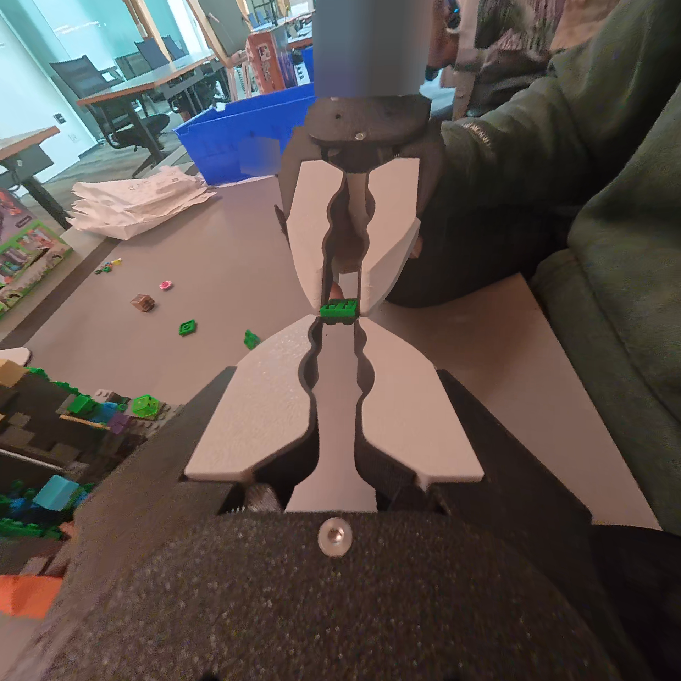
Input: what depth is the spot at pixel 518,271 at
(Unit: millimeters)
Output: 264 millimeters
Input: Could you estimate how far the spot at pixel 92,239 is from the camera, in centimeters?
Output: 52.2 centimeters
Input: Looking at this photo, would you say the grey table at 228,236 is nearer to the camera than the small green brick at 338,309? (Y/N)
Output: N
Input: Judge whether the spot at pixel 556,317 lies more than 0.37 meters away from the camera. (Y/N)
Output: N
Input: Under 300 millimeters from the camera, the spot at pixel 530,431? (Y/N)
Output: Y
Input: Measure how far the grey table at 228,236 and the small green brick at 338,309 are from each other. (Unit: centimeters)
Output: 36.6 centimeters
